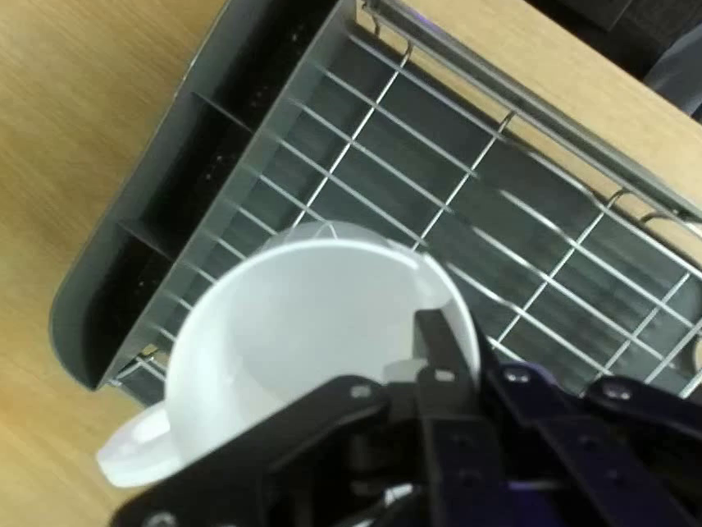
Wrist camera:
**Relative to the camera, is the white mug at (308, 317) nearer than point (613, 263)? Answer yes or no.**
yes

**Relative to the camera, is point (518, 216) nearer than point (16, 257)? Answer yes or no.**
yes

**Relative to the camera, is point (21, 130) nearer than point (457, 98)? Answer yes or no.**
no

